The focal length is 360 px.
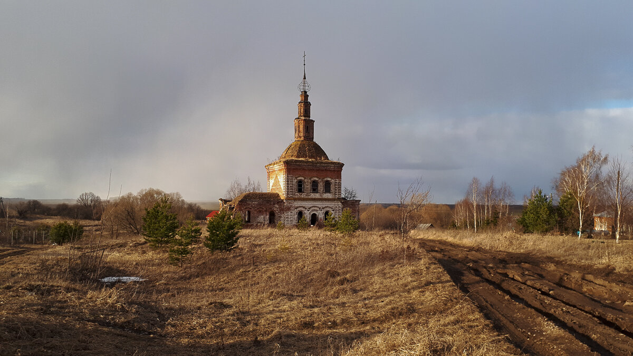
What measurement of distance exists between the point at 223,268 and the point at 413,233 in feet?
81.3

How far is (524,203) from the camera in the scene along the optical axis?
139ft

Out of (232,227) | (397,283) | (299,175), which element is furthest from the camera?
(299,175)

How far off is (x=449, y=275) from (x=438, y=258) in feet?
15.0

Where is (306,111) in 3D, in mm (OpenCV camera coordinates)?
(-946, -6161, 32969)

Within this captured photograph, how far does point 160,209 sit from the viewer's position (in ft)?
59.4

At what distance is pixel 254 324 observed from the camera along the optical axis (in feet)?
25.6

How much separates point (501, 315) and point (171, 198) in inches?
1706

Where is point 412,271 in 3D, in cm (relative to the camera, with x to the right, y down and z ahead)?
(344, 336, 1288)

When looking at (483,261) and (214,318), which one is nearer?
(214,318)

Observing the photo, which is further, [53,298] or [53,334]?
[53,298]

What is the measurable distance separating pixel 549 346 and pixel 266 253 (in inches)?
487

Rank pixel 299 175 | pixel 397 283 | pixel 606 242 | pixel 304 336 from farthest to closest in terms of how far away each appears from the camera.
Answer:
1. pixel 299 175
2. pixel 606 242
3. pixel 397 283
4. pixel 304 336

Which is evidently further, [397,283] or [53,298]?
[397,283]

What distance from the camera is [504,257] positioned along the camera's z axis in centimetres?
1848

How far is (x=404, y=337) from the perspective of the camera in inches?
234

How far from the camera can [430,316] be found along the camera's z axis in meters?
8.13

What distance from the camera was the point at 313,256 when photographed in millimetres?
16266

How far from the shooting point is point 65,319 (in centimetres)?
659

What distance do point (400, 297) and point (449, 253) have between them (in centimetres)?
1107

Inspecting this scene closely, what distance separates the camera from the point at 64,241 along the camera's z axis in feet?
83.2

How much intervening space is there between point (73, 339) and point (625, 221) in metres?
41.1

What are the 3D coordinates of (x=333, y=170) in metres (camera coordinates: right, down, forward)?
(1.50, -0.69, 31.34)
